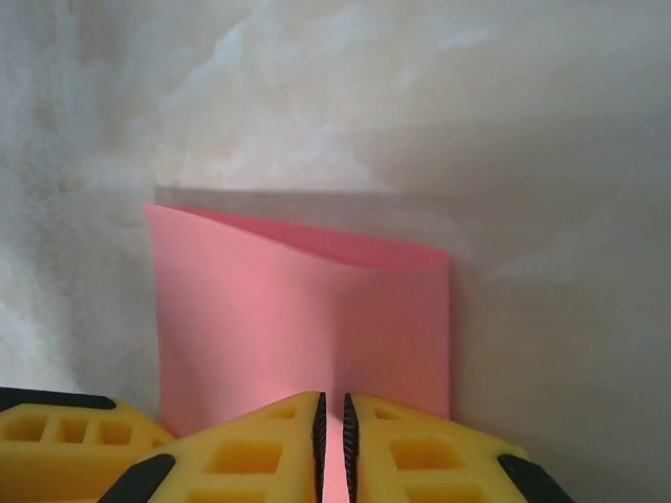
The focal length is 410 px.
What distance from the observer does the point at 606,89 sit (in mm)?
60

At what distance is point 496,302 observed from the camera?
0.073 m

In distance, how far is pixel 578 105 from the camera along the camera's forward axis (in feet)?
0.205

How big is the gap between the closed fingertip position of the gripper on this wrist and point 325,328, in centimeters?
1.9

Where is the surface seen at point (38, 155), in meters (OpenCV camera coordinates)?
(-0.126, -0.042, 0.172)

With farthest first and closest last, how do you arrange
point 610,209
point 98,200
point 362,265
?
point 98,200 > point 362,265 > point 610,209

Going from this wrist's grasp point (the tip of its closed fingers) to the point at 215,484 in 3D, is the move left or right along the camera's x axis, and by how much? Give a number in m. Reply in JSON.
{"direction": "left", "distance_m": 0.018}

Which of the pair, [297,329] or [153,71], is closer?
[297,329]

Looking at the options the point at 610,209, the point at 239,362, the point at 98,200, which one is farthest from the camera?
the point at 98,200

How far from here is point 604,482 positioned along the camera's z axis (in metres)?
0.067

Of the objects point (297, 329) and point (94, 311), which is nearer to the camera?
point (297, 329)

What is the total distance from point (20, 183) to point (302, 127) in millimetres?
166

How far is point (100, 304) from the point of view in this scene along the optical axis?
0.517 ft

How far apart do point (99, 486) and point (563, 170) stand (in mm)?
145

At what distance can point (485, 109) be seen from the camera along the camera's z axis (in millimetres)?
70

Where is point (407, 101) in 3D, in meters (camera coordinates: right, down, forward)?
(0.014, -0.029, 0.078)

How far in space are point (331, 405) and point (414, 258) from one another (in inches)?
1.64

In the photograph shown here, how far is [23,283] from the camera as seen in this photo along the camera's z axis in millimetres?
199

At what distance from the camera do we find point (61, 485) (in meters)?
0.116

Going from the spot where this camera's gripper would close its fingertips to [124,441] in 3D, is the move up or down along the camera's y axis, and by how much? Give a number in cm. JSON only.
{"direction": "down", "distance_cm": 2.5}

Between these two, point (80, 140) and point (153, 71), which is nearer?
point (153, 71)

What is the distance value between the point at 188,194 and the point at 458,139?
0.079 m

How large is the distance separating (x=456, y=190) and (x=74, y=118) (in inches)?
5.72

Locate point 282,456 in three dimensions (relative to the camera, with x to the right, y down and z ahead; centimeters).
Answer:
(-0.8, 3.2, 6.5)

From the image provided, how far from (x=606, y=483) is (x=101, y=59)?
174 mm

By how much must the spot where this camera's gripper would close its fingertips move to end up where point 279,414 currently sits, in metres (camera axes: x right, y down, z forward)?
(-0.012, -0.005, -0.014)

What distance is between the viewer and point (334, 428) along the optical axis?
9.8cm
